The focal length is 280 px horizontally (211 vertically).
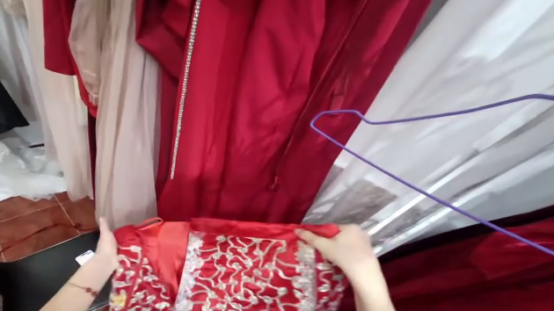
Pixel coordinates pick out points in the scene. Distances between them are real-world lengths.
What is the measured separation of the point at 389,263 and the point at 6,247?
178.7 cm

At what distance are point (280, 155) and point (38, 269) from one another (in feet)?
3.29

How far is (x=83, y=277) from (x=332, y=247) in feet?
1.17

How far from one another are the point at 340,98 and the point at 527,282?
436 mm

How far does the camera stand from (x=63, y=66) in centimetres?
58.5

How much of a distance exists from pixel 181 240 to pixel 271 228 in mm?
172

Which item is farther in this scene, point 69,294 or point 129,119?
point 129,119

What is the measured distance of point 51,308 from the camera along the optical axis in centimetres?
25.3

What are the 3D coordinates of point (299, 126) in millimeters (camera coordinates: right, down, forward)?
(35, -68, 601)

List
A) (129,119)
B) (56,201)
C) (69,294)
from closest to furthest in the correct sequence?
(69,294) < (129,119) < (56,201)

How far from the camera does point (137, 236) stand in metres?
0.41

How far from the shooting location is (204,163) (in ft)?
2.16

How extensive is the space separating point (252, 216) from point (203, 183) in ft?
0.71

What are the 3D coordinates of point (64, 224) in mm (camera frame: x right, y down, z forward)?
(-1259, 531, 1333)

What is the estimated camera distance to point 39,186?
1.52 m

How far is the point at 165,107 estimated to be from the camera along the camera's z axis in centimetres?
60.5

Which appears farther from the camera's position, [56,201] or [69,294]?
[56,201]

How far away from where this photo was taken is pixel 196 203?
757mm

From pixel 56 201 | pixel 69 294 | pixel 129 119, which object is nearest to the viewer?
pixel 69 294

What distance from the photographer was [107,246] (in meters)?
0.38

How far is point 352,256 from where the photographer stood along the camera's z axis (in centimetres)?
36.4

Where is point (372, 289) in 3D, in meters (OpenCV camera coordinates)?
(0.108, 0.208, 0.343)
